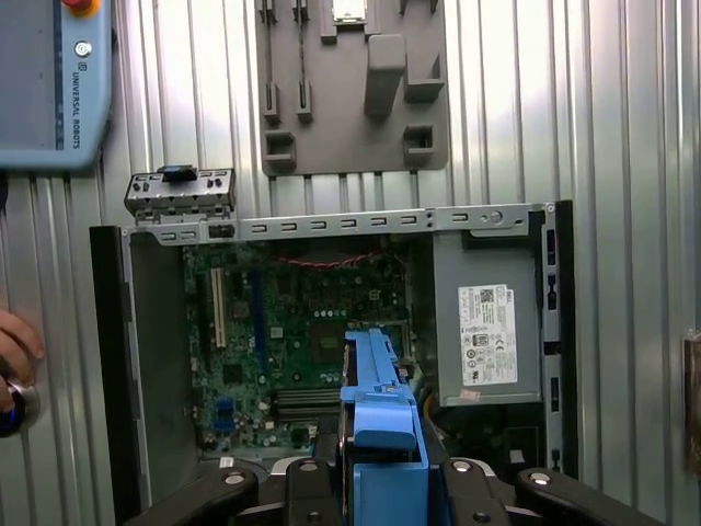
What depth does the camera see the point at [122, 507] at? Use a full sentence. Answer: Measured from the camera, the point at [122, 507] is 0.331 m away.
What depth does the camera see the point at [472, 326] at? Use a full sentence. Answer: Measured from the camera, the point at [472, 326] is 0.334 m away.
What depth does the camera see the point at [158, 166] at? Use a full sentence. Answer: Measured from the camera, the point at [158, 166] is 0.492 m away.
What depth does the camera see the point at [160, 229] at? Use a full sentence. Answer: Measured from the camera, the point at [160, 229] is 0.319 m away.
